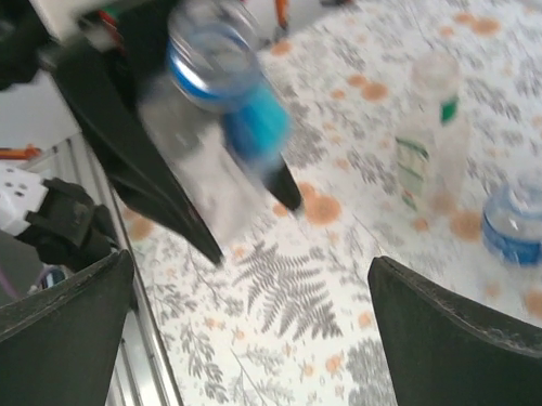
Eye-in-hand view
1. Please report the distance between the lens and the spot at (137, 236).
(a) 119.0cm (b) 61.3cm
(b)
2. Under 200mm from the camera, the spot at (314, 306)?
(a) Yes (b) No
(b)
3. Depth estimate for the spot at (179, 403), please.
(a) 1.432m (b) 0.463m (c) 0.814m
(b)
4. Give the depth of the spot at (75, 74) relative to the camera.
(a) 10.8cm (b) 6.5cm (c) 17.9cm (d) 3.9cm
(c)
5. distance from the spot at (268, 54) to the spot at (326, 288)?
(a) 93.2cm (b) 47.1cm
(b)
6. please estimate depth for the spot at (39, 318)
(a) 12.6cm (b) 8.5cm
(b)
